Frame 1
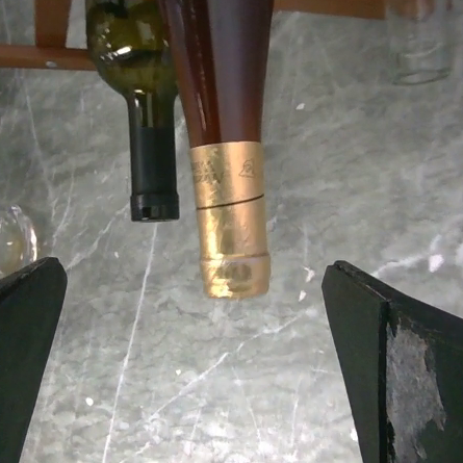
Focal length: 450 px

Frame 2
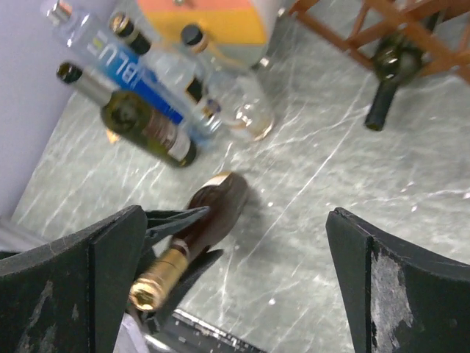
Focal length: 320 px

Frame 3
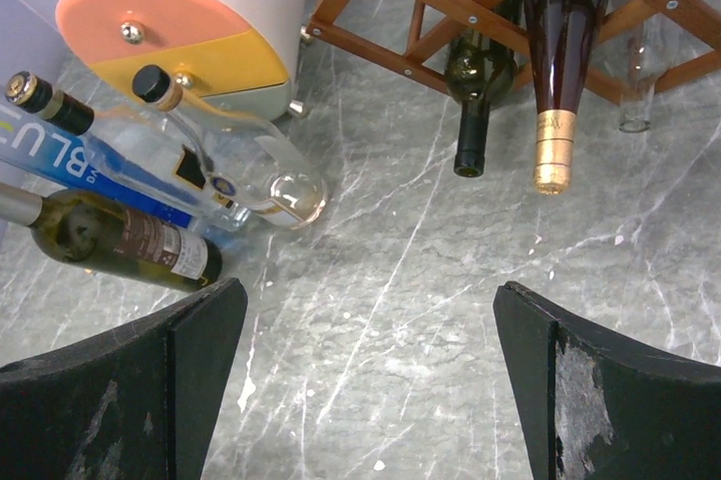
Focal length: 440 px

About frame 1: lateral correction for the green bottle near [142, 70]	Left by 0.035 m.
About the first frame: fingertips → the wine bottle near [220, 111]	0.065 m.
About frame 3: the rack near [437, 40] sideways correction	Right by 0.055 m.
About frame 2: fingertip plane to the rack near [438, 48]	0.320 m.
